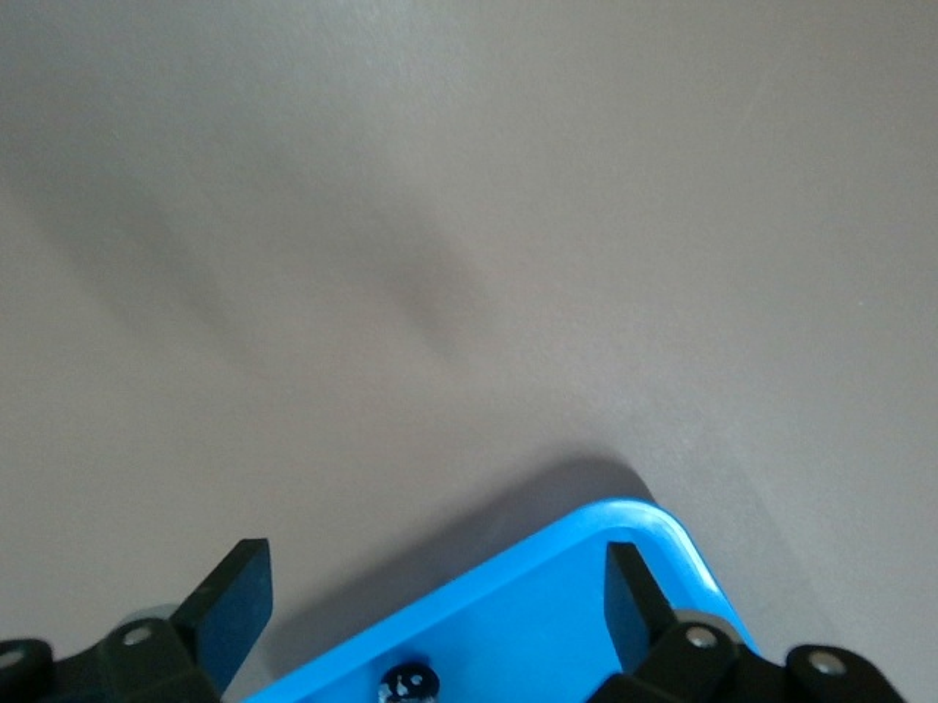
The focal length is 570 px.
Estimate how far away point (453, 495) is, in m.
0.282
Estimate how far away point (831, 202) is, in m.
0.256
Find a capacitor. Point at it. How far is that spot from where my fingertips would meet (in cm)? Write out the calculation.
Where the fingertips would meet: pixel (438, 572), depth ≈ 16.4 cm
Capacitor: pixel (408, 683), depth ≈ 28.2 cm
Forward = object depth − fingertip depth = 28.2 − 16.4 = 11.8 cm
Right of the fingertips ≈ -2.2 cm
Down from the fingertips ≈ 10.1 cm
Distance = √(forward² + right² + down²) = √(11.8² + (-2.2)² + 10.1²) = 15.7 cm
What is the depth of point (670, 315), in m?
0.265
